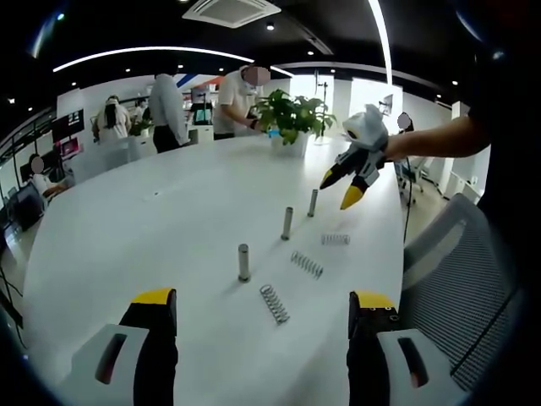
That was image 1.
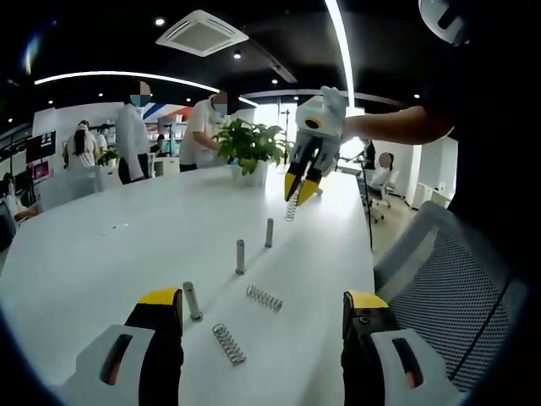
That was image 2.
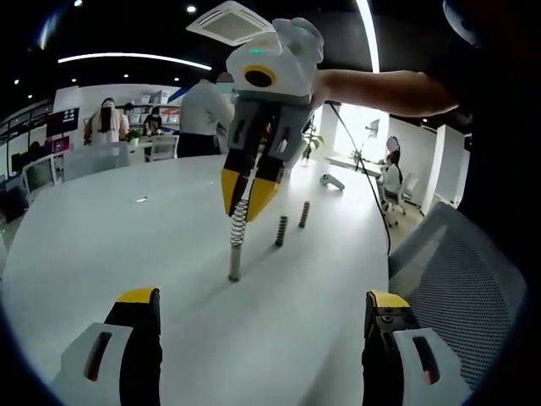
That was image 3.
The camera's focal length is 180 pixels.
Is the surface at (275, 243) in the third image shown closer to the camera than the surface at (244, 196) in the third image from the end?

yes

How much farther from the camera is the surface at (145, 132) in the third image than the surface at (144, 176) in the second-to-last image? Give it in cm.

184.3

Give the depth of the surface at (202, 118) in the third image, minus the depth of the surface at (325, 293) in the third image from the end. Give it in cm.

95.7

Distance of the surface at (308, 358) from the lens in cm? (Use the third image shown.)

12.9

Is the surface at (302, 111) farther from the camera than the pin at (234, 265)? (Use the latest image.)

no

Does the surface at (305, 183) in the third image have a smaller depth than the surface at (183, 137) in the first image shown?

yes

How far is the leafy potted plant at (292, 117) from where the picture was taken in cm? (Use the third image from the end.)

71.2

